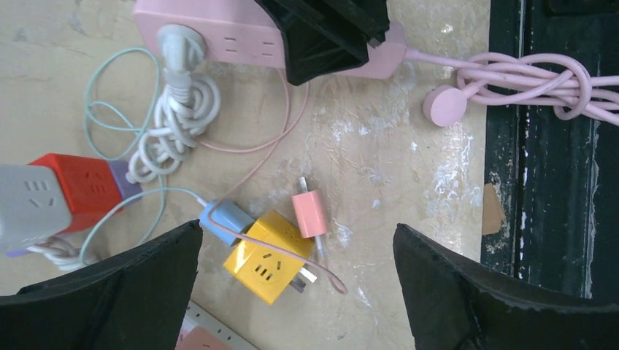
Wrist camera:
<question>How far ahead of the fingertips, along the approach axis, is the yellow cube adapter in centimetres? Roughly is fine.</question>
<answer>5 cm.</answer>
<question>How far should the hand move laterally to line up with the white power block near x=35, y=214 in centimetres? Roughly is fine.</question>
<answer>20 cm left.</answer>
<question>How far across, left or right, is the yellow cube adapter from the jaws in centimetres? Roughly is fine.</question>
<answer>4 cm left.</answer>
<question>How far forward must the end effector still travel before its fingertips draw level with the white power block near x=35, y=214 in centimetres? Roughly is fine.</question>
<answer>5 cm.</answer>
